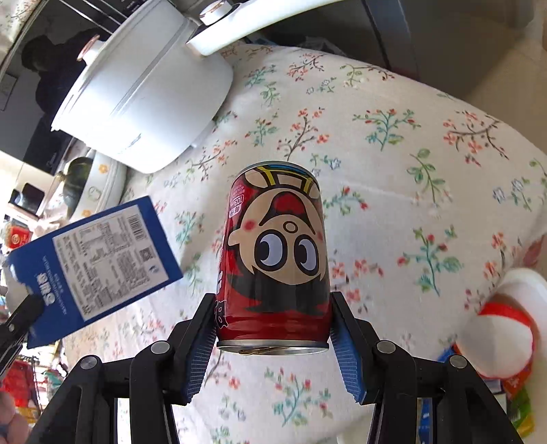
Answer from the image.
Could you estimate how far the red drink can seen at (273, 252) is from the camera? 8.5 cm
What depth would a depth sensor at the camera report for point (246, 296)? 8.1 cm
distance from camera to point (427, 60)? 25.9 cm
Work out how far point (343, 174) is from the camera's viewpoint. 17.8 cm
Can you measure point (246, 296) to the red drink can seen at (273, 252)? 1.7 cm
